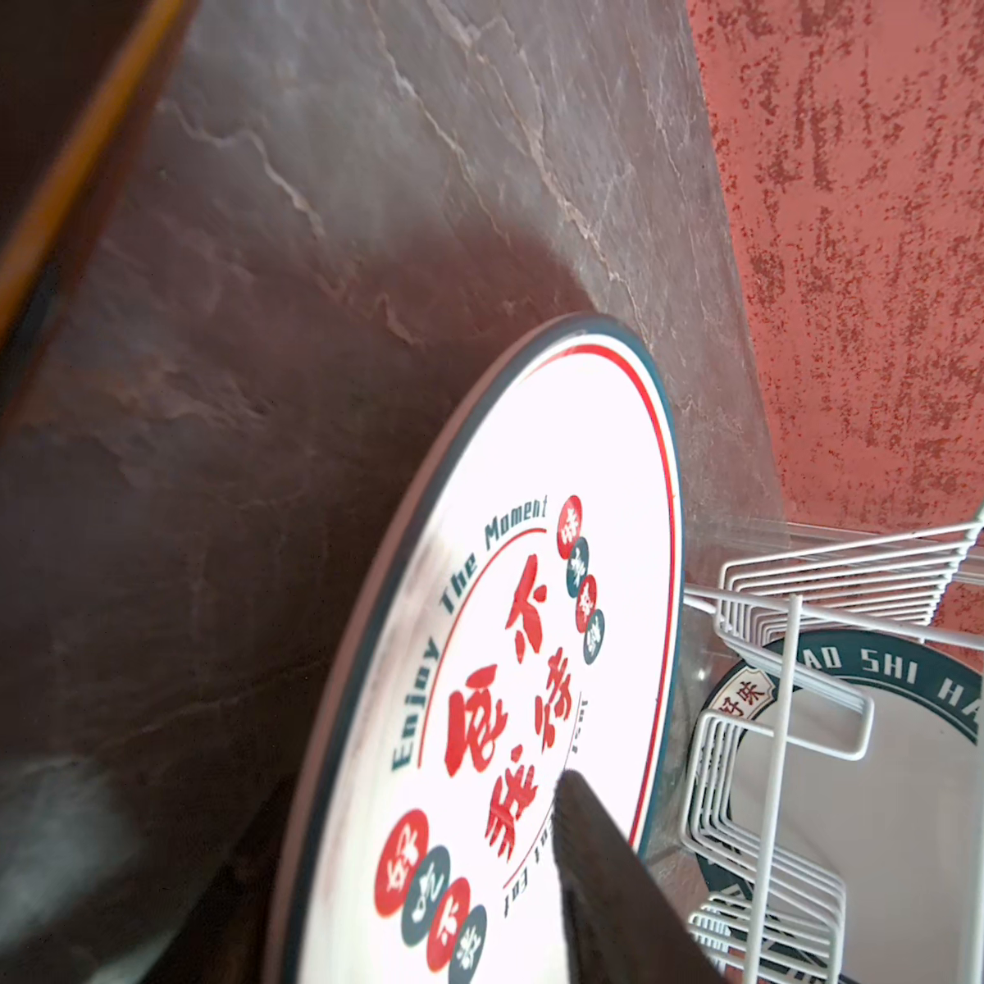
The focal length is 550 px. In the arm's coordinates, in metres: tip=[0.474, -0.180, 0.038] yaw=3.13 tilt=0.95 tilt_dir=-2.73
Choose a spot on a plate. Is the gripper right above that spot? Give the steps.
Plate: pixel (501, 674)
Where the gripper would land: (374, 779)
Gap right in the picture ~ 0.050 m
Gap up in the picture ~ 0.000 m
Picture right, in the arm's axes = (cos(yaw), sin(yaw)) = (cos(3.13), sin(3.13)) = (-1.000, 0.012)
Picture up, in the arm's axes = (-sin(yaw), cos(yaw)) = (-0.012, -1.000)
Move = gap right * picture right + gap up * picture up = 0.050 * (-1.000, 0.012) + 0.000 * (-0.012, -1.000) = (-0.050, 0.001) m
Target = tip + move = (0.474, -0.180) + (-0.050, 0.001) = (0.424, -0.179) m
Length of the move = sqrt((-0.050)**2 + 0.001**2) = 0.050 m
Lined up (within 0.02 m)? 0.050 >= 0.02, so no
